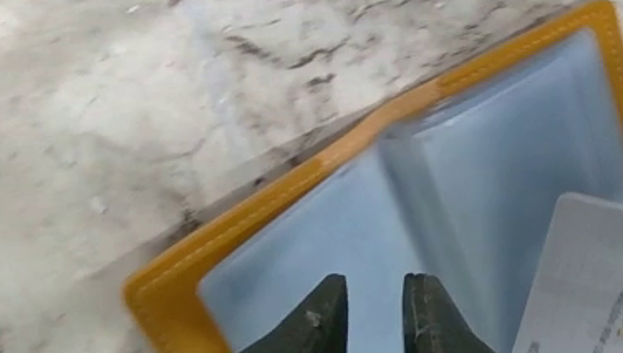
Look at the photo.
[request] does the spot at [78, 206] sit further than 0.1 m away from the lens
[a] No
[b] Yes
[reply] b
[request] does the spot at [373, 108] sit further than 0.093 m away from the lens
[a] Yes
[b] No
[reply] a
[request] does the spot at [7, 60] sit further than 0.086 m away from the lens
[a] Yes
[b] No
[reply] a
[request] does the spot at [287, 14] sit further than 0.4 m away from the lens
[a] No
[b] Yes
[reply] a
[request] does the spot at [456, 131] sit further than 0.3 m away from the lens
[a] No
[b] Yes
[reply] a
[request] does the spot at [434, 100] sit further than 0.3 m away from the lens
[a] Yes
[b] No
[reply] b
